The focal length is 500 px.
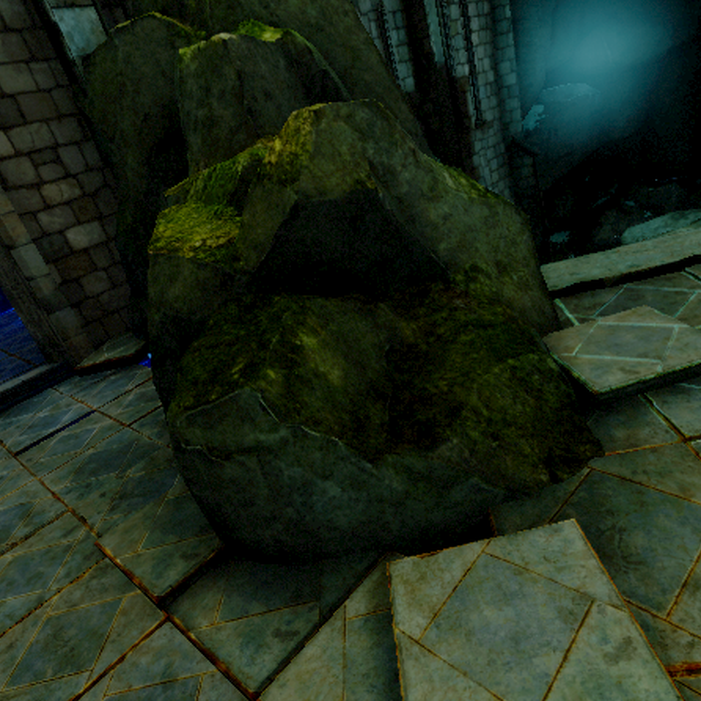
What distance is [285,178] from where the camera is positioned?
3.61 metres

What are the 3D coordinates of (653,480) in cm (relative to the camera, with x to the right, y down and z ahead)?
(166, 72, 265)

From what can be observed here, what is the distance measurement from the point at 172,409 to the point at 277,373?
746mm

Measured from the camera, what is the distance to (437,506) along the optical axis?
9.20ft

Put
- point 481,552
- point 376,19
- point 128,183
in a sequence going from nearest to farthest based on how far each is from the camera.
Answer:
point 481,552 < point 128,183 < point 376,19

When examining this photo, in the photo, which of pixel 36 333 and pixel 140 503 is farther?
pixel 36 333

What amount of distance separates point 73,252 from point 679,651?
815 cm

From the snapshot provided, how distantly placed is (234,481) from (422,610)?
126cm

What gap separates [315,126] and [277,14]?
3.87m

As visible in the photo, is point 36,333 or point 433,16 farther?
point 433,16

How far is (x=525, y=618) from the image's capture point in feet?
6.79

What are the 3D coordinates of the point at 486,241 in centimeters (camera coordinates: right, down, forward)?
(114, -90, 425)

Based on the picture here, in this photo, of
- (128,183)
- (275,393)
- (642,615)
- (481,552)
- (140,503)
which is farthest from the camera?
(128,183)

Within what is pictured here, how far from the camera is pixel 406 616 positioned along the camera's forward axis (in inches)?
88.1

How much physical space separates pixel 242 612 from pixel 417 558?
3.48ft

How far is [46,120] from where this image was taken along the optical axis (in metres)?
7.18

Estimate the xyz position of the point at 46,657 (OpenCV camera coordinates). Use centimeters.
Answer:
(-176, 179, 287)

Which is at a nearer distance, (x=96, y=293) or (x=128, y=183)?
(x=128, y=183)

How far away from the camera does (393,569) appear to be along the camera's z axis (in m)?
2.50

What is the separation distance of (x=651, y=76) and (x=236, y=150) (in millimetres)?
21329

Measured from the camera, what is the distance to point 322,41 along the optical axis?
6.75 m

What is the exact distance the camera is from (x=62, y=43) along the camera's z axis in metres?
6.93

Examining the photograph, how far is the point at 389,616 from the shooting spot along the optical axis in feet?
8.06
